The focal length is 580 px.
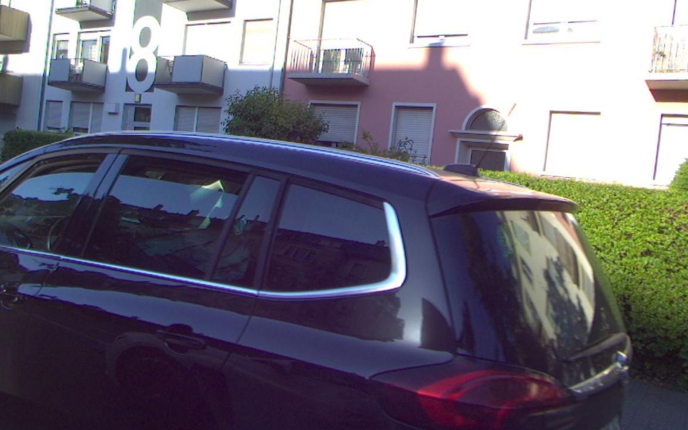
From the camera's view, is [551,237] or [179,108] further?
[179,108]

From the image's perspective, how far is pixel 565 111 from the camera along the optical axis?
517 inches

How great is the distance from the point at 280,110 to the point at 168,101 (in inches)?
304

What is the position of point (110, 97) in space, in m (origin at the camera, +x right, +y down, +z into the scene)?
(-8.99, -4.37, 22.84)

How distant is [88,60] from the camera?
81.3ft

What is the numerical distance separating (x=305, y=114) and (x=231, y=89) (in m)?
5.05

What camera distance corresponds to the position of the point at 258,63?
18738 millimetres

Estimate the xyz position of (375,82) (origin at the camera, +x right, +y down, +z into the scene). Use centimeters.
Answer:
(89, -353, 1605)

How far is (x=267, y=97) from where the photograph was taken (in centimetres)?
1498

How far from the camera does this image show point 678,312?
4.99 meters

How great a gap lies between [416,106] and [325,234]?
542 inches

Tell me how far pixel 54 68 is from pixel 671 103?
21.7 m

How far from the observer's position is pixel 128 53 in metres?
22.3

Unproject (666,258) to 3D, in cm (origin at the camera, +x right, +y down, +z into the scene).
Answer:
(283, 37, 501)

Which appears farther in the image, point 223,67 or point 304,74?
point 223,67

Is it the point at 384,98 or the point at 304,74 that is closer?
the point at 384,98

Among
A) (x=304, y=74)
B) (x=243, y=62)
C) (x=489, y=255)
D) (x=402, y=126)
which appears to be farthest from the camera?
(x=243, y=62)

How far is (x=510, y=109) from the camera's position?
45.4ft

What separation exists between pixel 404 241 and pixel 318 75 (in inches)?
591

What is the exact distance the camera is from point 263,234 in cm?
192

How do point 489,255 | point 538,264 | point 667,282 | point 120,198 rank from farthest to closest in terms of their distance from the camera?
point 667,282 → point 120,198 → point 538,264 → point 489,255

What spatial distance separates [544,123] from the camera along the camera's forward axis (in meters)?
13.4

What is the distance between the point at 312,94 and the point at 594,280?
52.2ft
